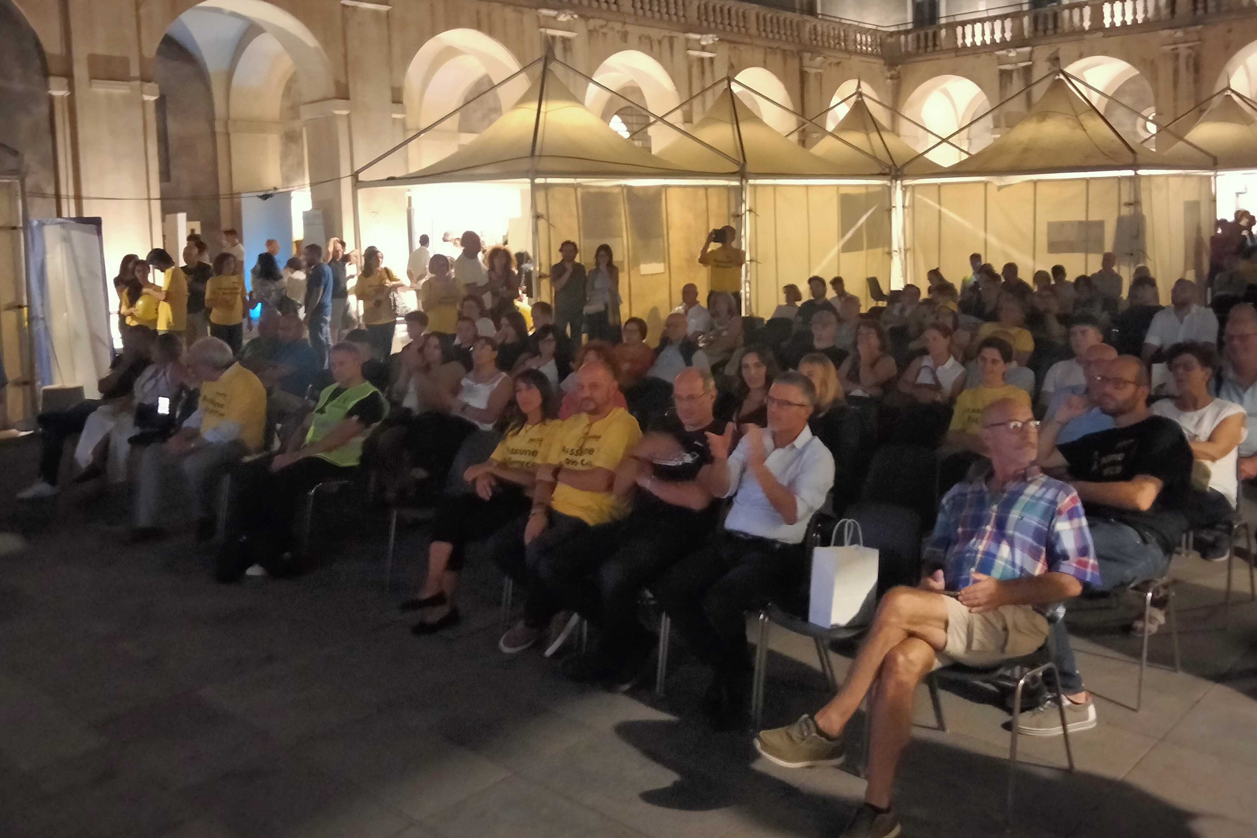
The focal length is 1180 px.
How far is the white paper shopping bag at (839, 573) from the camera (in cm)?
354.3
